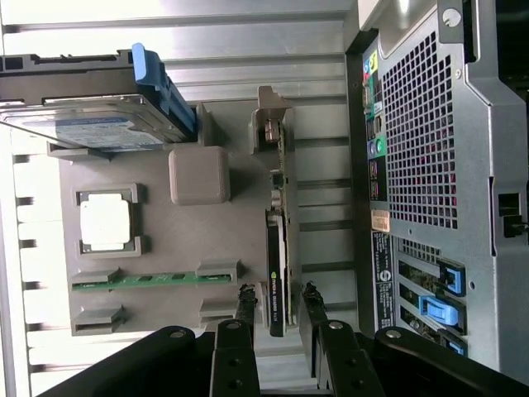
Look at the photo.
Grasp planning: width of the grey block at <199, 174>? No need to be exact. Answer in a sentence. Measured across, the grey block at <199, 174> comes to 3cm.
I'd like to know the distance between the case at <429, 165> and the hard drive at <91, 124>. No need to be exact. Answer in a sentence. The case at <429, 165> and the hard drive at <91, 124> are 20cm apart.
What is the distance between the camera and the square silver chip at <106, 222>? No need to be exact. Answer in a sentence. The range from the camera to the square silver chip at <106, 222> is 28cm.
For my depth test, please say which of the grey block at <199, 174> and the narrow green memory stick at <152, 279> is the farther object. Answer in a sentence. Comparing the narrow green memory stick at <152, 279> and the grey block at <199, 174>, the more distant object is the narrow green memory stick.
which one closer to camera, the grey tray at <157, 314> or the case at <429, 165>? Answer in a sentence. Between the grey tray at <157, 314> and the case at <429, 165>, the one closer to the camera is the case.
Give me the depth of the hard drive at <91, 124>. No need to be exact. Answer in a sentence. The range from the camera to the hard drive at <91, 124> is 19cm.
